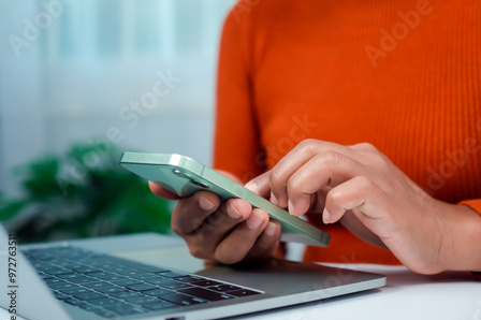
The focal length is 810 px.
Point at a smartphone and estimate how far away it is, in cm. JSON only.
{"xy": [217, 184], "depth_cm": 53.4}
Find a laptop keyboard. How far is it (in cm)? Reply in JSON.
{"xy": [124, 282], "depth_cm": 53.8}
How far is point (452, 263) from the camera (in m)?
0.586
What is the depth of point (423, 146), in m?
0.760
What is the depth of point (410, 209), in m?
0.569
